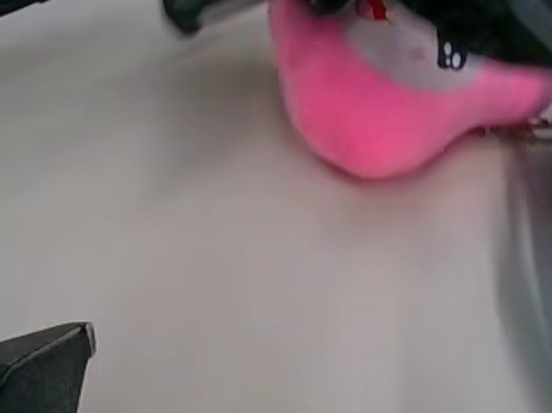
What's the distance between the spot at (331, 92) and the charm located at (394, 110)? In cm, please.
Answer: about 2 cm
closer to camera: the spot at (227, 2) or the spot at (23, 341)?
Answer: the spot at (23, 341)
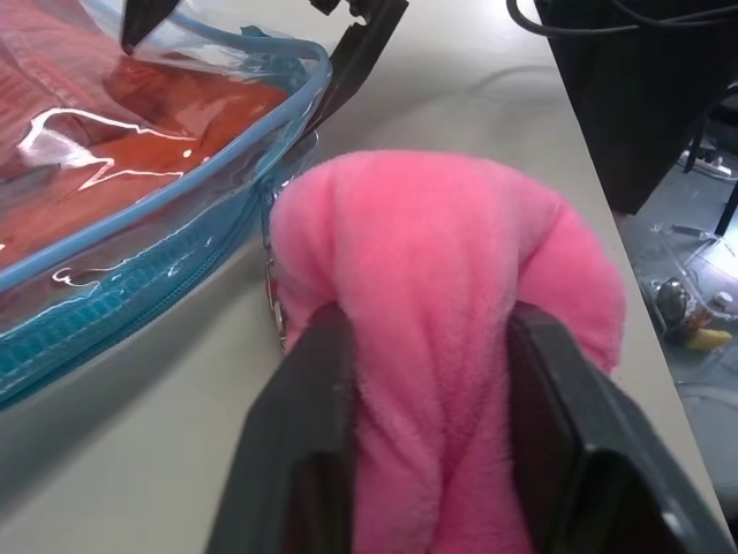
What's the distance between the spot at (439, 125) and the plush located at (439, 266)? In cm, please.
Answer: about 20 cm
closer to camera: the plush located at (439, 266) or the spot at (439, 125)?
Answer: the plush located at (439, 266)
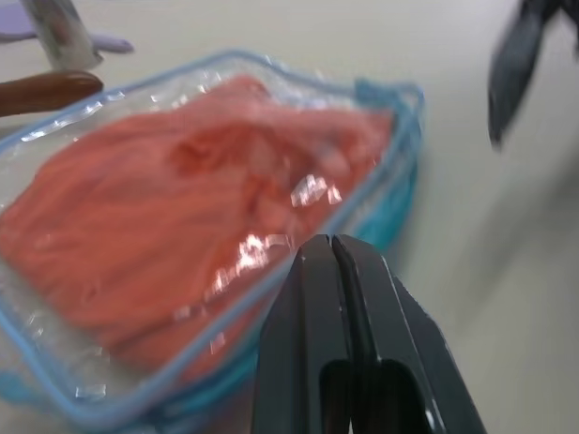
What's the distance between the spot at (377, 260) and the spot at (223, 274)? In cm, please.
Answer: about 7 cm
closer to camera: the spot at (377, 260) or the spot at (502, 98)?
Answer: the spot at (377, 260)
